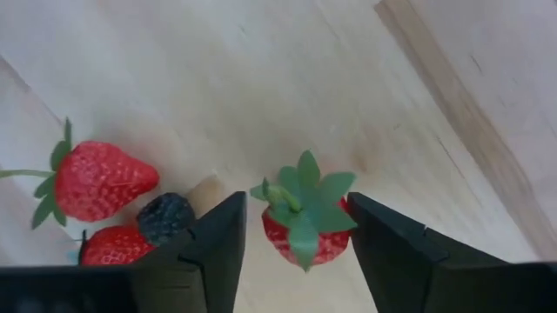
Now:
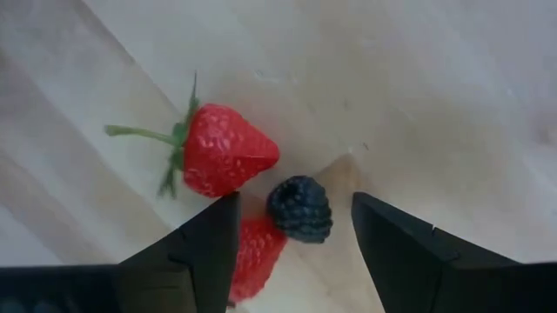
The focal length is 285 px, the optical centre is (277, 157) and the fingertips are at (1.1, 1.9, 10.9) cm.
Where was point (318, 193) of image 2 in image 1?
[178, 208]
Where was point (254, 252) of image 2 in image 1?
[129, 258]
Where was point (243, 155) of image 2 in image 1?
[115, 184]
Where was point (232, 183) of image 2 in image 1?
[104, 209]
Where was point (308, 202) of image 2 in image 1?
[166, 216]
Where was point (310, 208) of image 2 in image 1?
[167, 221]
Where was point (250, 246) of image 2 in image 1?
[125, 252]
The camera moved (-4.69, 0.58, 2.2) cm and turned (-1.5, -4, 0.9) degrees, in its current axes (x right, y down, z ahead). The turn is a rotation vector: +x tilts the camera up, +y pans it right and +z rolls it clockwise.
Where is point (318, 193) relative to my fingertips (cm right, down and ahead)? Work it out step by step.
Same point in image 1: (178, 208)
Lens distortion: small
Corrected for the turn = (178, 208) rotated by (1.5, 4, -0.9) degrees = (201, 201)
Disparity in x = 201 - 318 = -117 px
Pixels from centre = 201 - 277 = -76 px
Depth = (focal length * move right - pixels from centre * move ahead) / disparity = (285 * (-4.69) - (-76) * 2.2) / (-117) = (-1336.65 - (-167.2)) / (-117) = -1169.45 / (-117) = 10.0 cm
Right of the camera = (x - centre x) * depth / focal length = (318 - 277) * 10.0 / 285 = 1.4 cm
Down from the camera = (y - centre y) * depth / focal length = (193 - 157) * 10.0 / 285 = 1.3 cm
From the fingertips = (right, down, depth) - fingertips = (1.4, 1.3, 10.0) - (1.1, 1.9, 10.9) = (0.3, -0.6, -0.9) cm
Between the fingers? yes
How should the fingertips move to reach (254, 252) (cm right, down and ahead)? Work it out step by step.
Same point in image 1: (129, 258)
Lens distortion: small
Corrected for the turn = (129, 258) rotated by (1.5, 4, -0.9) degrees = (156, 249)
Disparity in x = 156 - 254 = -98 px
Pixels from centre = 156 - 277 = -121 px
Depth = (focal length * move right - pixels from centre * move ahead) / disparity = (285 * (-4.69) - (-121) * 2.2) / (-98) = (-1336.65 - (-266.2)) / (-98) = -1070.45 / (-98) = 10.9 cm
Right of the camera = (x - centre x) * depth / focal length = (254 - 277) * 10.9 / 285 = -0.9 cm
Down from the camera = (y - centre y) * depth / focal length = (252 - 157) * 10.9 / 285 = 3.6 cm
From the fingertips = (right, down, depth) - fingertips = (-0.9, 3.6, 10.9) - (1.1, 1.9, 10.9) = (-2.0, 1.7, 0.0) cm
Between the fingers? maybe
